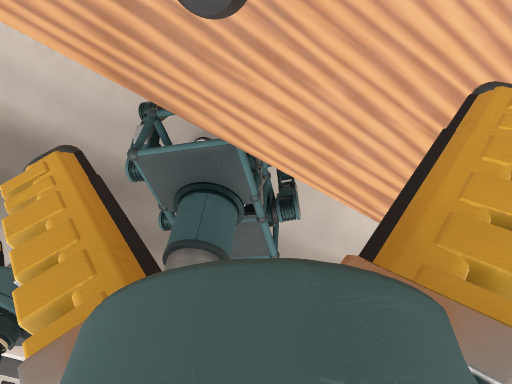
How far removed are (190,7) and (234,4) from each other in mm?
18

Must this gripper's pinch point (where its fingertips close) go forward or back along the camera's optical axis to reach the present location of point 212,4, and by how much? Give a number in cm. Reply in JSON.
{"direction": "forward", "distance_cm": 2.7}

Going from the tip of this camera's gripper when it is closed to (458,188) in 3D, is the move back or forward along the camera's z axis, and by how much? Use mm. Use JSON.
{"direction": "back", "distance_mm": 46}

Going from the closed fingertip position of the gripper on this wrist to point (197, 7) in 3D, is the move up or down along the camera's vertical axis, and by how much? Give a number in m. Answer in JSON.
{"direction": "up", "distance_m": 0.062}

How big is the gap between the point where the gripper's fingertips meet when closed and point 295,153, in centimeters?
40.0

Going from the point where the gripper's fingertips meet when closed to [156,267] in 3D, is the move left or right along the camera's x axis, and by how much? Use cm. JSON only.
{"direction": "left", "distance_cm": 2.4}

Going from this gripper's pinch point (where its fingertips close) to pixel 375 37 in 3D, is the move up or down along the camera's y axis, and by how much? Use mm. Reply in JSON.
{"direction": "up", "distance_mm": 153}

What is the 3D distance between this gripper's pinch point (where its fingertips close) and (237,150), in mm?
745

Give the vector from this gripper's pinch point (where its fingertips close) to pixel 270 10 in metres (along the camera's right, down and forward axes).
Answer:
(0.011, -0.176, 0.261)

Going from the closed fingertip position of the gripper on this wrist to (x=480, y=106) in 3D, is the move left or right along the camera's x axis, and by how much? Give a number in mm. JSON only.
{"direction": "right", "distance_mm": 51}

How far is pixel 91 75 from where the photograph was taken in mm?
1307

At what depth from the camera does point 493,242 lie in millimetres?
61

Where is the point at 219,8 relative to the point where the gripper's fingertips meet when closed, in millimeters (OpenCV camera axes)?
(-18, -61, 28)

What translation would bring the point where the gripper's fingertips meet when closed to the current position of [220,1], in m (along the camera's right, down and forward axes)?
(-0.018, -0.063, 0.026)

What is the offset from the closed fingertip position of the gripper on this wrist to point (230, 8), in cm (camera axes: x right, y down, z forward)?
(-1.4, -6.4, 3.3)

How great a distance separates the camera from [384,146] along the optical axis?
49.1cm

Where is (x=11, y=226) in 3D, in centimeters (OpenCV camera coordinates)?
(-5.9, 0.8, 8.8)

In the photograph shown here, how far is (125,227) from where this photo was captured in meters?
0.085
